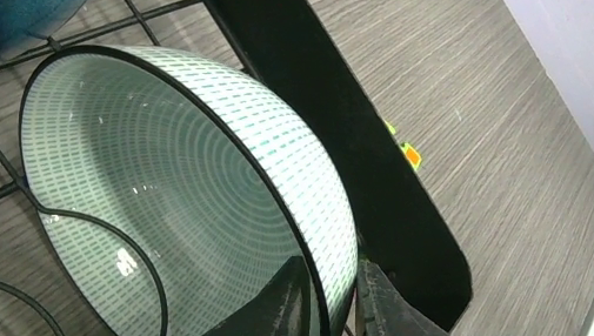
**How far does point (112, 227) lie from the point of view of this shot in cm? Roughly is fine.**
Seen from the camera, point (112, 227) lies at a depth of 18 centimeters.

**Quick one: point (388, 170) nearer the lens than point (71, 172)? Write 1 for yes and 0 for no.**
0

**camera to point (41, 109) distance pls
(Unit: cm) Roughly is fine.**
The image puts point (41, 109) at a depth of 16 centimeters.

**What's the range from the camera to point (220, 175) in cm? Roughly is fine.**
The camera sees point (220, 175) at a depth of 16 centimeters.

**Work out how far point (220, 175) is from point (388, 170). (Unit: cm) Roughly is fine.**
The vector from point (220, 175) to point (388, 170) has a length of 7 centimeters.

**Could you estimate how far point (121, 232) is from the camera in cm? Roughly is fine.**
The depth of point (121, 232) is 18 centimeters.

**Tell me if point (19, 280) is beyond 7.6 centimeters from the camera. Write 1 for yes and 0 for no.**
1

